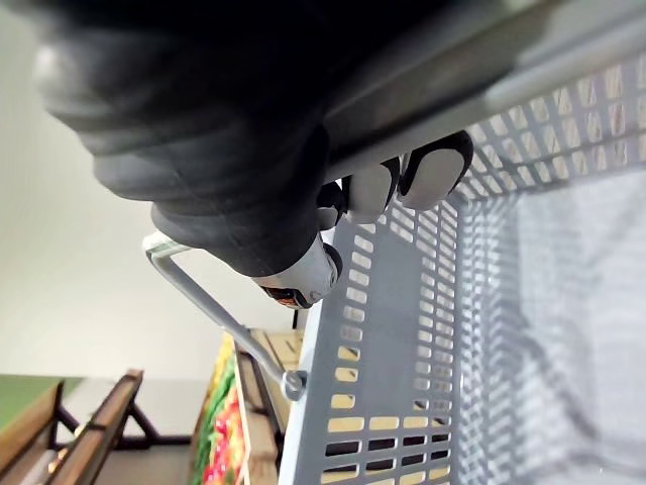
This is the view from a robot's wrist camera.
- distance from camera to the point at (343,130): 8 centimeters
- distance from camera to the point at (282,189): 6 centimeters
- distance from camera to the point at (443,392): 28 centimeters
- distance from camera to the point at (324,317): 18 centimeters
